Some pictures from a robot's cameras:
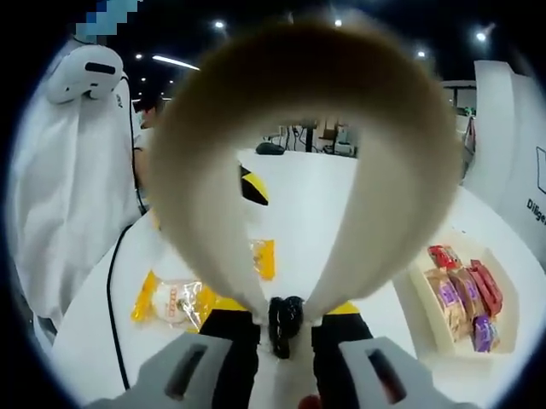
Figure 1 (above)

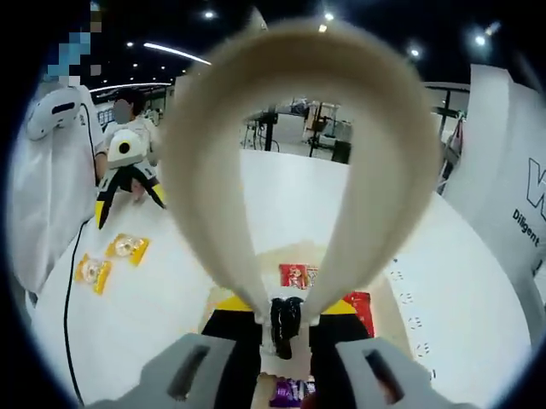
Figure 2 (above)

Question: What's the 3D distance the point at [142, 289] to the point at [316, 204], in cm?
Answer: About 34.5 centimeters

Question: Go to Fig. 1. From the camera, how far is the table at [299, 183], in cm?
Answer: About 35.8 centimeters

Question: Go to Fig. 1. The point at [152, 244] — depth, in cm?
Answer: About 17.4 centimeters

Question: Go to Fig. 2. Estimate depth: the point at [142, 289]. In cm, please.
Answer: About 15.4 centimeters

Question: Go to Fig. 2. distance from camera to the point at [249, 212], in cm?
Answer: About 31.8 centimeters

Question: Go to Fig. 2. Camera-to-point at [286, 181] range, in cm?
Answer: About 45.1 centimeters

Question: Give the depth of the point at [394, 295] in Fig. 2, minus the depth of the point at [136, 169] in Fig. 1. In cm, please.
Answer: -14.6 centimeters

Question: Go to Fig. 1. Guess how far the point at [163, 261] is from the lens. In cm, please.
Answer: About 15.5 centimeters

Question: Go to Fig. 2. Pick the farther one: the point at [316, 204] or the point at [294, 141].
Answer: The point at [294, 141]

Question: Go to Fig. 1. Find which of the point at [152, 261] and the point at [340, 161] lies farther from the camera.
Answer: The point at [340, 161]

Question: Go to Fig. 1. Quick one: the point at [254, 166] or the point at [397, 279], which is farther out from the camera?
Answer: The point at [254, 166]

